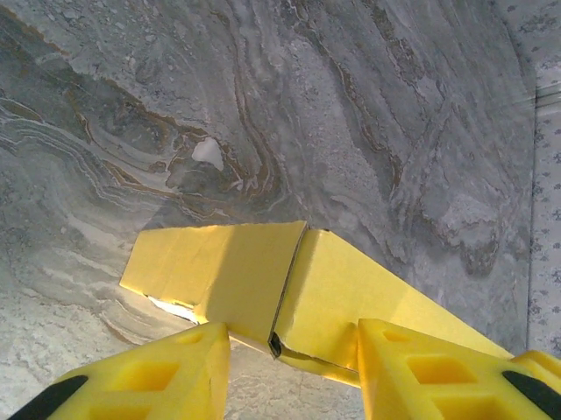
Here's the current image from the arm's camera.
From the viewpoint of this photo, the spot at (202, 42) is 8.4 inches away.
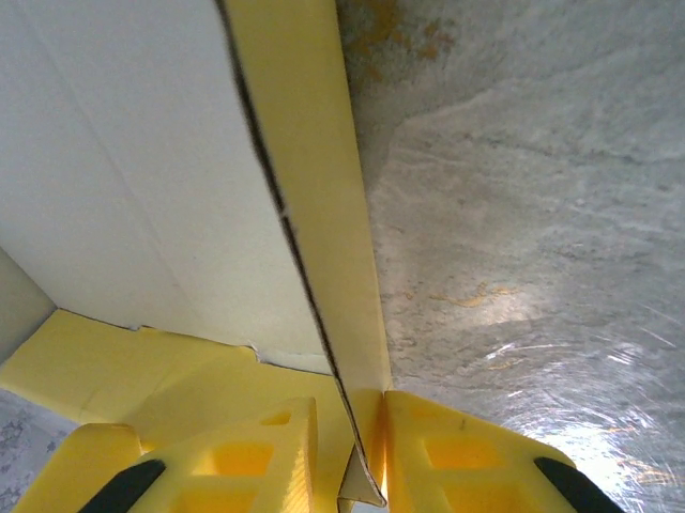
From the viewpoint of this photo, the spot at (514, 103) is 2.0 inches away.
